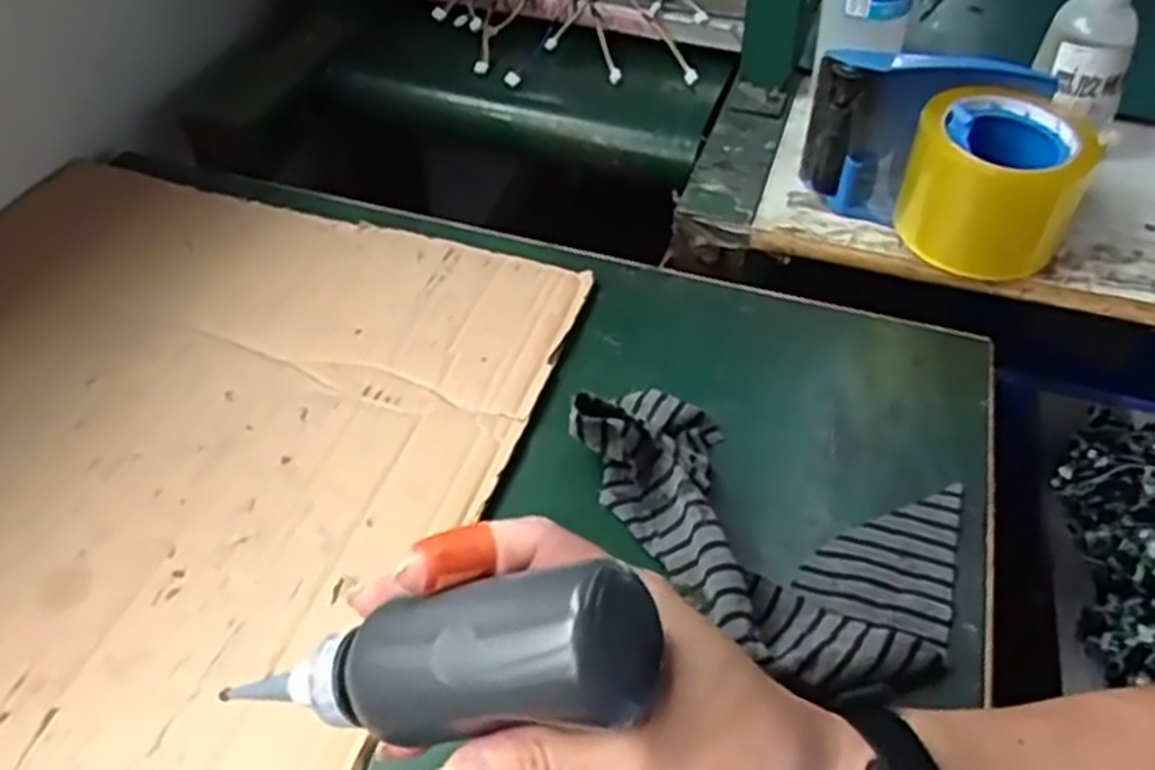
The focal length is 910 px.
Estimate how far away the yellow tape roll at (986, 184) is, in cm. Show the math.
Opposite edges: (1023, 93), (970, 279)
Physical span ≈ 12.0 cm
Span in pixels = √((1023 - 970)² + (279 - 93)²) = 193 px
Distance from the camera = focal length · physical span / span in pixels = 910 · 12.0 / 193 = 56.6 cm
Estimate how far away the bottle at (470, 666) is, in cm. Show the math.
Opposite edges: (221, 698), (661, 623)
Physical span ≈ 12.9 cm
Span in pixels = √((661 - 221)² + (698 - 623)²) = 446 px
Distance from the camera = focal length · physical span / span in pixels = 910 · 12.9 / 446 = 26.3 cm
